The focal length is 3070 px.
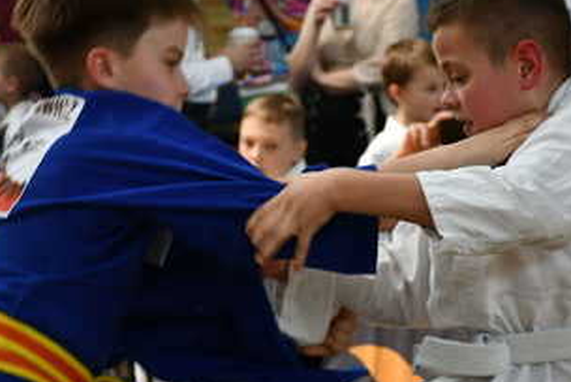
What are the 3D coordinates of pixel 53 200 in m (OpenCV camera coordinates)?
(-0.33, 0.01, 4.35)

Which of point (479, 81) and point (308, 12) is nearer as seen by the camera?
point (479, 81)

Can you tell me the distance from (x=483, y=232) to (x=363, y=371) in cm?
80

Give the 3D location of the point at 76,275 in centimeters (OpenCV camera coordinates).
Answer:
(-30, 12, 433)

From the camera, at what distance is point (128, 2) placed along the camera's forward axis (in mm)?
4594

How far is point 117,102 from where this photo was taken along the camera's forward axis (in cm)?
448

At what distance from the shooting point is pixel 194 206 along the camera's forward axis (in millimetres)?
4250

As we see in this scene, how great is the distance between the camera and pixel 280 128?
32.9 ft

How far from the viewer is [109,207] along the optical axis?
4324 millimetres

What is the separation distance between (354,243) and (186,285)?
1.24 ft

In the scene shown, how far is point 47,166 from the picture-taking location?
4406mm

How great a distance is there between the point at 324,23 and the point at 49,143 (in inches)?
286

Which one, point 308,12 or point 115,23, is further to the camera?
point 308,12

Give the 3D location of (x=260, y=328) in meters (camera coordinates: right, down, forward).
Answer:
(-0.04, 0.21, 4.66)

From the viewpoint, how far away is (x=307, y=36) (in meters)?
11.5

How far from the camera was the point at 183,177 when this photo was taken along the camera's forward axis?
431 cm

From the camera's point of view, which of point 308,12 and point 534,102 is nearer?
point 534,102

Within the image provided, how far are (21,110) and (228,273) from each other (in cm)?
66

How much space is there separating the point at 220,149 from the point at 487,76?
1.57ft

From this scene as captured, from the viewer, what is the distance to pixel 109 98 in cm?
448

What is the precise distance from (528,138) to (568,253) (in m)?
0.18
